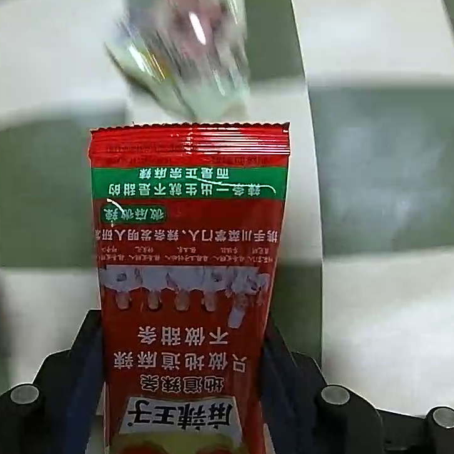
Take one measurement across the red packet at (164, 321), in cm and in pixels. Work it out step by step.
Actual size ≈ 4.3 cm
Endpoints: (102, 321), (266, 321)
Size in pixels = 266 − 102 = 164 px
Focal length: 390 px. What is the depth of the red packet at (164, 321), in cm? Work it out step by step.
Distance from the camera = focal length × actual size / size in pixels = 390 × 4.3 / 164 = 10.2 cm
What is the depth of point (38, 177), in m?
0.177
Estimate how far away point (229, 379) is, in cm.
9.5
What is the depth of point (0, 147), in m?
0.182
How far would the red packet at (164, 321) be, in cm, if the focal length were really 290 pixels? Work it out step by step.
Distance from the camera = focal length × actual size / size in pixels = 290 × 4.3 / 164 = 7.6 cm
